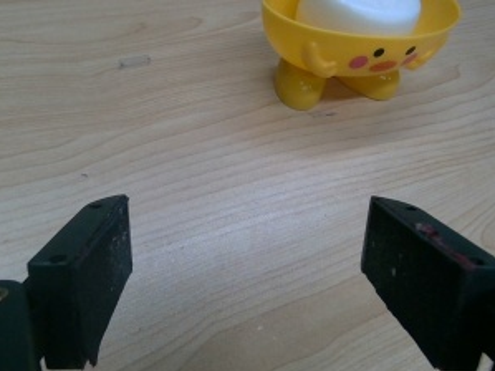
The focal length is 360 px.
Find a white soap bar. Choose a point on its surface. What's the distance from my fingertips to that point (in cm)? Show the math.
Where the fingertips would meet: pixel (246, 219), depth ≈ 11.2 cm
White soap bar: pixel (363, 17), depth ≈ 18.3 cm
Forward = object depth - fingertip depth = 18.3 - 11.2 = 7.1 cm
Right of the fingertips ≈ 6.7 cm
Down from the fingertips ≈ -10.0 cm
Distance = √(forward² + right² + down²) = √(7.1² + 6.7² + (-10.0)²) = 14.0 cm
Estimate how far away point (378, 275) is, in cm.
9.4
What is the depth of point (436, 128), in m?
0.236
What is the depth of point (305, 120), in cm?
22.4
